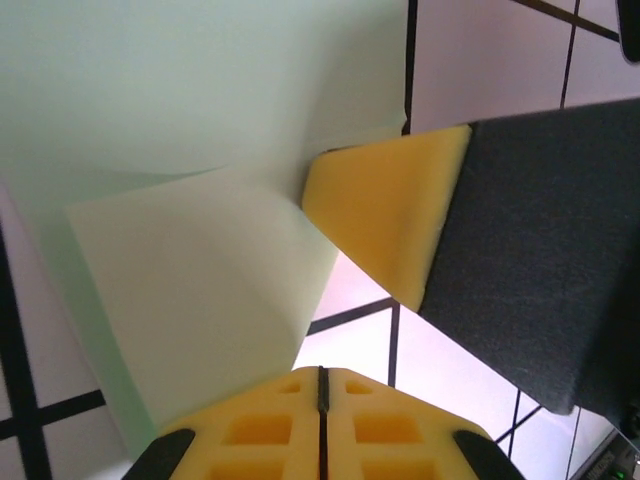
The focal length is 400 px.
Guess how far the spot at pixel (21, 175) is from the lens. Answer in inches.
Roughly 2.6 in
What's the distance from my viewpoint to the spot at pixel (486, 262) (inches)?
Roughly 2.7 in
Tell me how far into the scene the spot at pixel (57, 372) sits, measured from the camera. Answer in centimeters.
Roughly 7.5 cm
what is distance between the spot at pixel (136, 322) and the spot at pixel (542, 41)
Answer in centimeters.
Roughly 17.1 cm
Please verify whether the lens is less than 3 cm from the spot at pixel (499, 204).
No
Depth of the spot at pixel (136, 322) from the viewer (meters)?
Roughly 0.082 m
